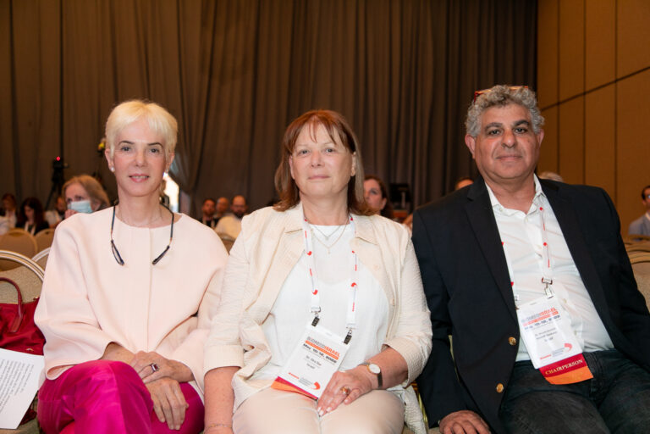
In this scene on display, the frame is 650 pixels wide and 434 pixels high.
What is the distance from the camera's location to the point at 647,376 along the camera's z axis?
1812 millimetres

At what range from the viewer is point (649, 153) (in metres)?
7.79

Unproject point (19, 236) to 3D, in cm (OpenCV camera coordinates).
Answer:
(-229, 15, 384)

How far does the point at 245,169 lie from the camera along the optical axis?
10219 millimetres

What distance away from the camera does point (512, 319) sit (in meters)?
1.85

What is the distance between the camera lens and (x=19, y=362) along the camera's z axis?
1925 millimetres

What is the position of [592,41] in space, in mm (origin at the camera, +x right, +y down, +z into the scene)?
(4642, -3043, 8898)

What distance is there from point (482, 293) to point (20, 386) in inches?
68.0

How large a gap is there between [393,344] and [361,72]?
365 inches

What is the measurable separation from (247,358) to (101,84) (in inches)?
371

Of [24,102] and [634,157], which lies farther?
[24,102]

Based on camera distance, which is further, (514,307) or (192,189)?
(192,189)

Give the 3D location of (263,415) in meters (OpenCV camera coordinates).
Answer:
(-0.19, 0.60, 1.56)

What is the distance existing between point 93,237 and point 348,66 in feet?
29.8

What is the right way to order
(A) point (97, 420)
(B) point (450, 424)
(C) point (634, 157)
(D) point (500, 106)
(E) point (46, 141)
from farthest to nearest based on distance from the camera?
(E) point (46, 141) → (C) point (634, 157) → (D) point (500, 106) → (B) point (450, 424) → (A) point (97, 420)

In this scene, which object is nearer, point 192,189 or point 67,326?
point 67,326

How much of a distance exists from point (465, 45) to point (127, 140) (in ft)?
32.9

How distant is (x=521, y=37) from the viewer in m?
10.9

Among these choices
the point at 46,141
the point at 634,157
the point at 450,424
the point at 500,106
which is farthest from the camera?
the point at 46,141

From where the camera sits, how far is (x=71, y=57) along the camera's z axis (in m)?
9.75

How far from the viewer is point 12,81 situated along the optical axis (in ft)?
31.9

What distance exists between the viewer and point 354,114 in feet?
34.5

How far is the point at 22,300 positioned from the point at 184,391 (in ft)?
2.77
